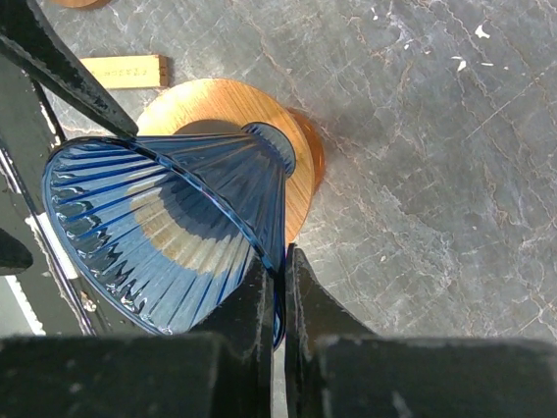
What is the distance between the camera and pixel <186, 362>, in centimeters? 3.2 cm.
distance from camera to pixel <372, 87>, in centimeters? 32.3 cm.
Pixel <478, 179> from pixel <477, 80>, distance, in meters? 0.072 m.
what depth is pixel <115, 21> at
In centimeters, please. 35.6 cm.
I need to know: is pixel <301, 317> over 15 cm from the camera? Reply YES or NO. NO.
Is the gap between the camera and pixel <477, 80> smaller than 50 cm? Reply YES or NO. YES.
